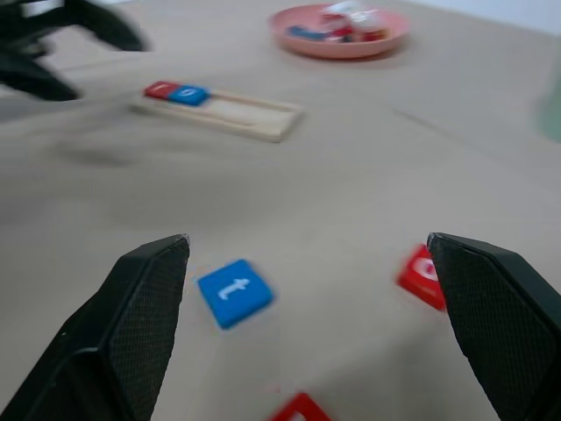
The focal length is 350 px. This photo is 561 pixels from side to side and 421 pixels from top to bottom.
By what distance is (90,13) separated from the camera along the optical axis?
26.1 centimetres

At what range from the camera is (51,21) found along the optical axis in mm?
259

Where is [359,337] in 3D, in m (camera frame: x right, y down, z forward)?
(0.039, 0.059, 0.161)

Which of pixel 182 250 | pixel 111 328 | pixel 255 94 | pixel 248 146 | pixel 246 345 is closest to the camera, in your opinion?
pixel 111 328

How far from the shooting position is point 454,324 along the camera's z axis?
0.089 metres

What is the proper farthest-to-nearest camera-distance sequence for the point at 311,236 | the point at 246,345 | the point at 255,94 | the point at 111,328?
the point at 255,94 > the point at 311,236 > the point at 246,345 > the point at 111,328

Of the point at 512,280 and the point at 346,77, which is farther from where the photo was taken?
the point at 346,77

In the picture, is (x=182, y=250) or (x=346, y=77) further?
(x=346, y=77)

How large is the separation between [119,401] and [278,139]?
25.2 centimetres

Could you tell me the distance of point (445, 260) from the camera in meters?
0.093

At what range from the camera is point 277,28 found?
503 millimetres

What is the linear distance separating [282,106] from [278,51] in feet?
0.529

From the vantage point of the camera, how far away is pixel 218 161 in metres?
0.271

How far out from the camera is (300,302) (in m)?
0.178

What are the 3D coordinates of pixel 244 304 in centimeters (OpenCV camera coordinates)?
(-1.6, 4.7, 17.2)

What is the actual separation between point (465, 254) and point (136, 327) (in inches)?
2.96

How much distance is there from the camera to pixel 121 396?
60 mm

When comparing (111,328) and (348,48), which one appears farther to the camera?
(348,48)

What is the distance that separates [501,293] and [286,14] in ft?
1.875

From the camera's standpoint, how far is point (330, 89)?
1.198 feet

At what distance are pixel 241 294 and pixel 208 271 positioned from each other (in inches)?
1.09

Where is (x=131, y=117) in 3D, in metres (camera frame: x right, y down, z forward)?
(-0.136, -0.087, 0.324)

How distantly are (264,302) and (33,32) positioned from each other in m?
0.261
